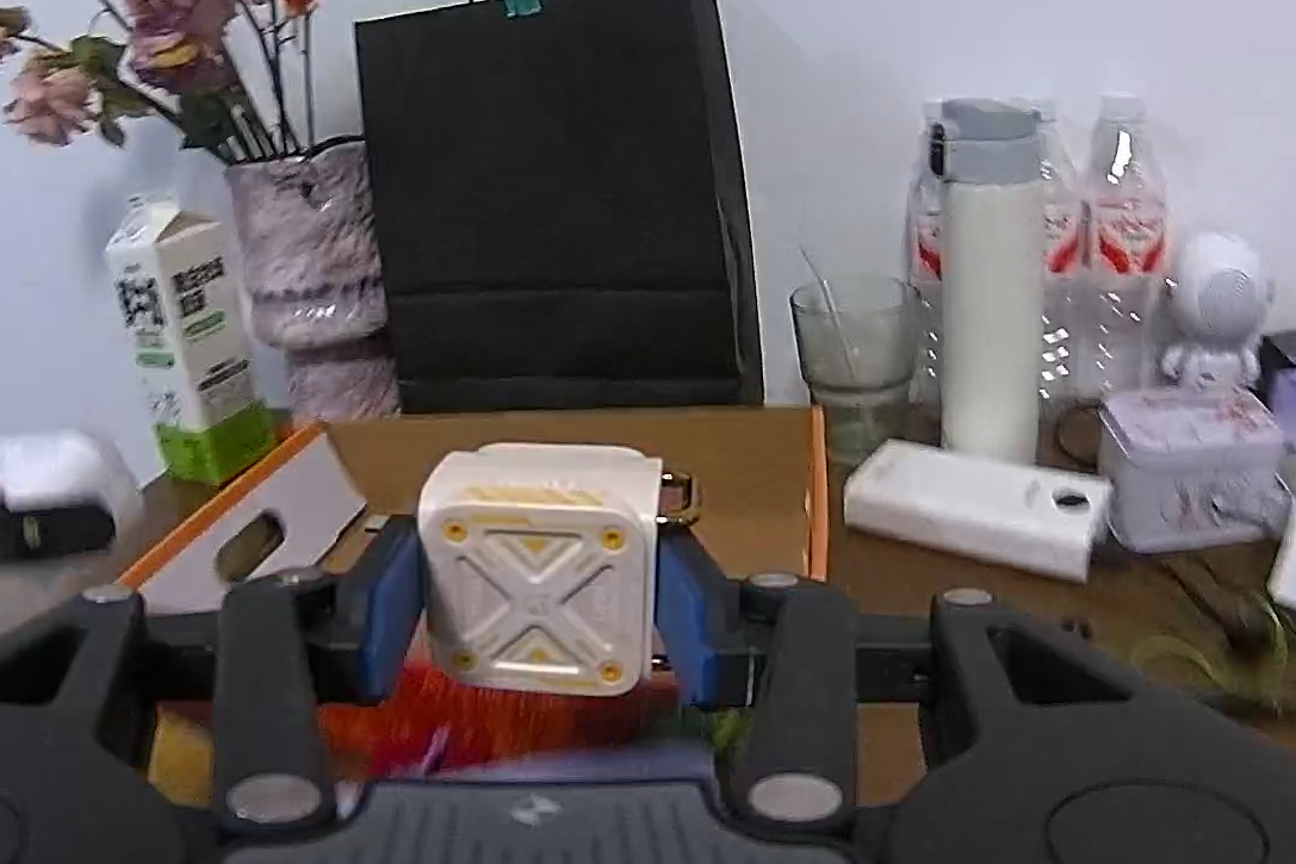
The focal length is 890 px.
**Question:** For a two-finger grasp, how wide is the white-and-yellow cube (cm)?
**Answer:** 3.4cm

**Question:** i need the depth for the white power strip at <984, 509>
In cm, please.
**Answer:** 42.2cm

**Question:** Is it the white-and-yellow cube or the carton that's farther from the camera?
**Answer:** The carton

